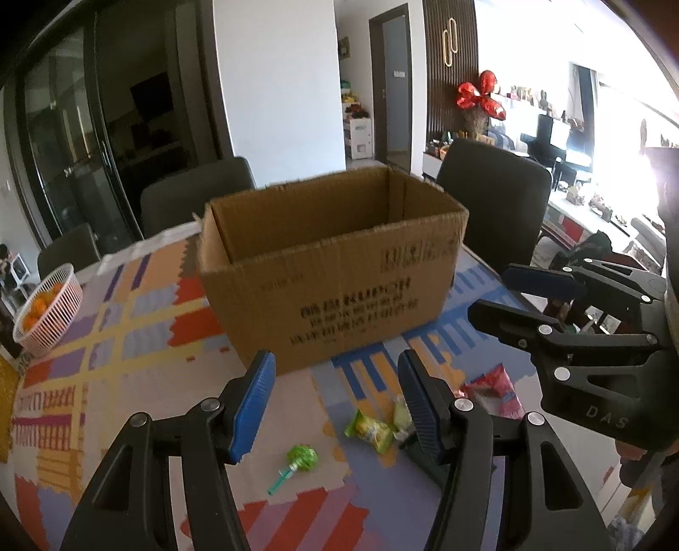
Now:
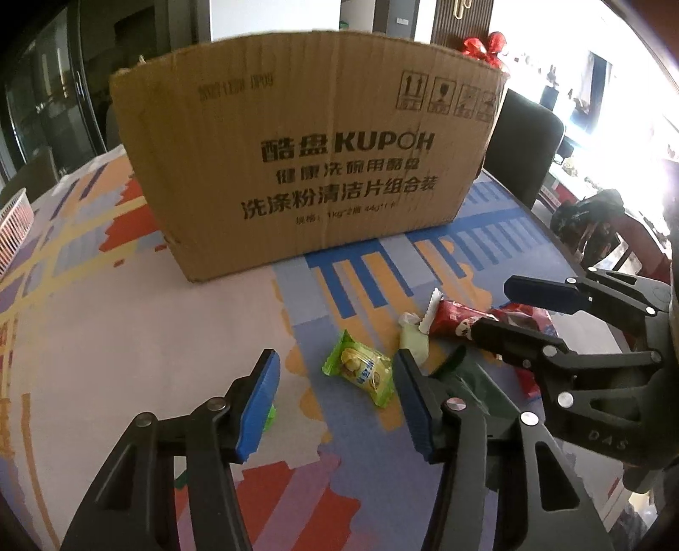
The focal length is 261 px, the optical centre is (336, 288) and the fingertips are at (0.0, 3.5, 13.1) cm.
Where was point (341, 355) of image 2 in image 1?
[355, 424]
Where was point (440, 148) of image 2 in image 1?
[416, 283]
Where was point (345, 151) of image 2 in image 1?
[351, 304]
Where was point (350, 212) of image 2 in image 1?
[359, 332]
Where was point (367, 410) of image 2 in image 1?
[373, 455]
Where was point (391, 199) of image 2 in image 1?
[386, 319]
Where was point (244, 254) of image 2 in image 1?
[292, 362]
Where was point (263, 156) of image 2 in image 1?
[301, 314]
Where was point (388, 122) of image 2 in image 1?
[377, 281]
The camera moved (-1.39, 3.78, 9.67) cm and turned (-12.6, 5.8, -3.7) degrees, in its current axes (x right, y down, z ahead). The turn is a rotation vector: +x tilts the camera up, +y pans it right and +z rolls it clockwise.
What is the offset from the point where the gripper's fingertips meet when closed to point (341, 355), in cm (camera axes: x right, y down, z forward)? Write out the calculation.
In image 1: (355, 424)
Lens distortion: too large to triangulate
Estimated depth ≈ 13.4 cm
Right of the camera = (x - centre x) * depth / focal length = (341 - 336) * 13.4 / 261 = 0.3 cm
Down from the camera = (y - centre y) * depth / focal length = (355 - 288) * 13.4 / 261 = 3.4 cm
From the fingertips = (right, down, depth) - fingertips = (0.3, 3.4, 13.4) - (0.0, 3.5, 13.1) = (0.3, -0.1, 0.3) cm
Would the fingertips close on that exact spot? yes
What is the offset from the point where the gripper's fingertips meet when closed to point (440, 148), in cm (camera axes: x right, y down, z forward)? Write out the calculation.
In image 1: (416, 283)
Lens distortion: too large to triangulate
Estimated depth ≈ 14.2 cm
Right of the camera ≈ 6.8 cm
Down from the camera ≈ -9.1 cm
From the fingertips = (right, down, depth) - fingertips = (6.8, -9.1, 14.2) - (0.0, 3.5, 13.1) = (6.8, -12.6, 1.1) cm
Would the fingertips close on that exact spot? no
